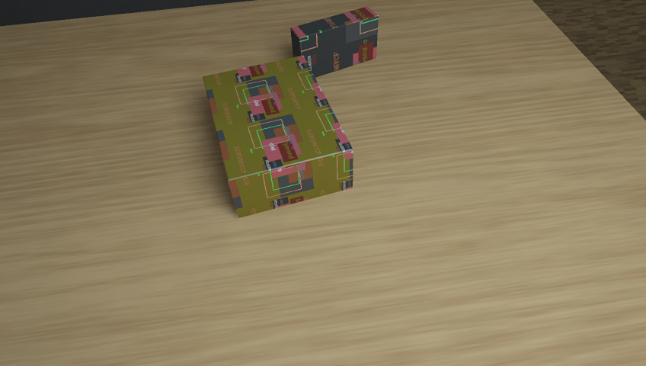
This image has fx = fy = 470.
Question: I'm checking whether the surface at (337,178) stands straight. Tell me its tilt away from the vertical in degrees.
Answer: Approx. 0°

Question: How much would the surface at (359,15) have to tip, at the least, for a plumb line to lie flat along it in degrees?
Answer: Approx. 89°

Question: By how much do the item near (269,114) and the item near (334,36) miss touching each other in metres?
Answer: Approx. 0.021 m

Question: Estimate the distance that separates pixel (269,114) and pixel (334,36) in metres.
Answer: Approx. 0.143 m

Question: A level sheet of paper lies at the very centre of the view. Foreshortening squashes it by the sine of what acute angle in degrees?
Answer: Approx. 48°

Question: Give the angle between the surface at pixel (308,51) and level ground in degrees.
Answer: Approx. 90°

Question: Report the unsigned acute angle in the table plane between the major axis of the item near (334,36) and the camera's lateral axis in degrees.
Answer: Approx. 26°

